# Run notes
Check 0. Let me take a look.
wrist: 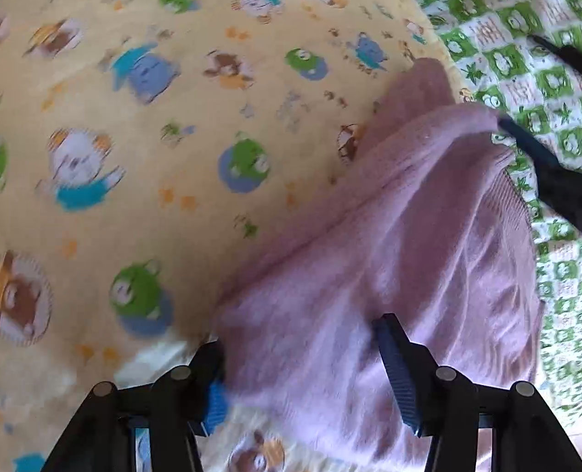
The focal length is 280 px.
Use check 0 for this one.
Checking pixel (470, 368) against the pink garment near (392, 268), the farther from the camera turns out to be pixel (470, 368).
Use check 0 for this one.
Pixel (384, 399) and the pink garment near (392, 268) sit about 7 cm from each other.
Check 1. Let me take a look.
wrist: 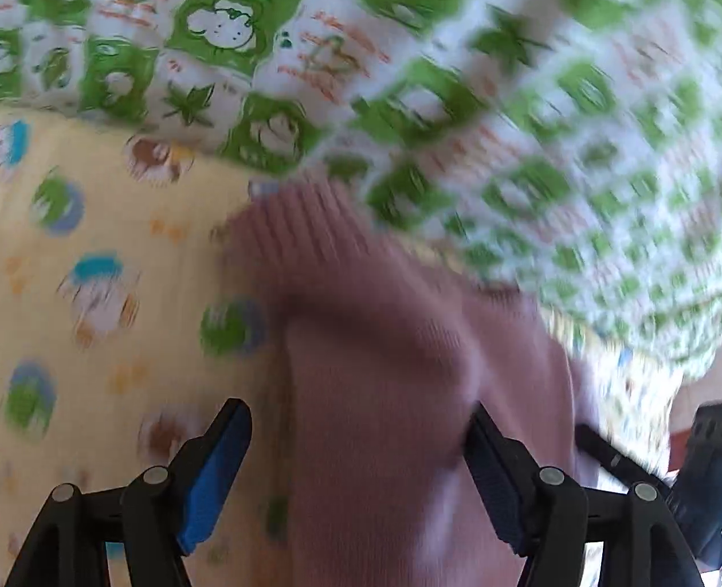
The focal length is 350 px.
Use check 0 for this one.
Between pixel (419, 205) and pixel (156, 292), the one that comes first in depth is pixel (156, 292).
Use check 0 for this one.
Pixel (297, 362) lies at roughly 10 cm from the camera.
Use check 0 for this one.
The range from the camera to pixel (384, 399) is 12 cm.
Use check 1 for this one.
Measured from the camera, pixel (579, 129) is 14 cm away.
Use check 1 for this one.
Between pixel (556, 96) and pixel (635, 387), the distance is 44 cm.
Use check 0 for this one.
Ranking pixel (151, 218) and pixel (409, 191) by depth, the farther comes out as pixel (409, 191).
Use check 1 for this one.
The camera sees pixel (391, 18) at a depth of 11 cm.
